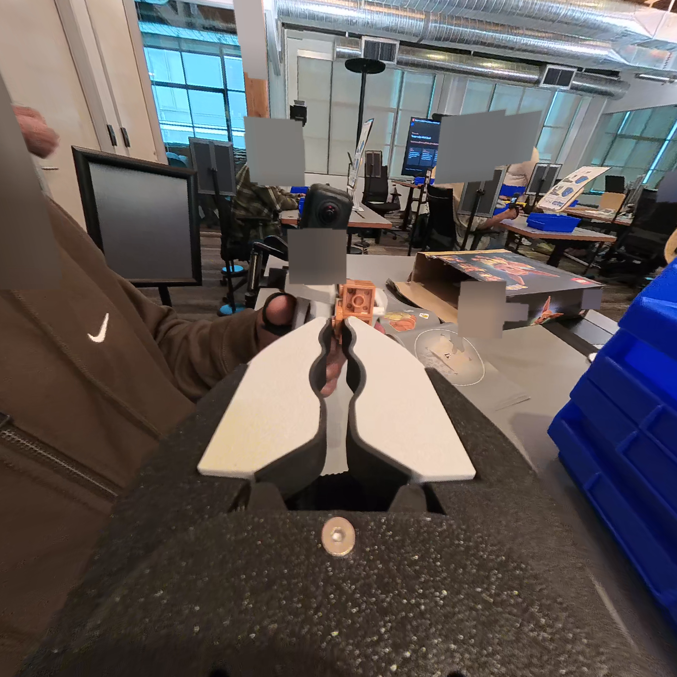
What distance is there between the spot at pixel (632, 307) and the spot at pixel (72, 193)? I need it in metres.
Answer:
2.957 m
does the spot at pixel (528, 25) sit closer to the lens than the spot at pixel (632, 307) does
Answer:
no
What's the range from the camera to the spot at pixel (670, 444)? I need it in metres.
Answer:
0.186 m
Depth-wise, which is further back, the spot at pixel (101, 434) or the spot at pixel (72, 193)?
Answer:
the spot at pixel (72, 193)
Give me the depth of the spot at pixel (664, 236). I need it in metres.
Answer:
2.676 m
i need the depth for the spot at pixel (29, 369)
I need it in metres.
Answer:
0.174 m
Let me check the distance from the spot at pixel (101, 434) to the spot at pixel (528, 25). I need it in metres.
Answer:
6.342 m
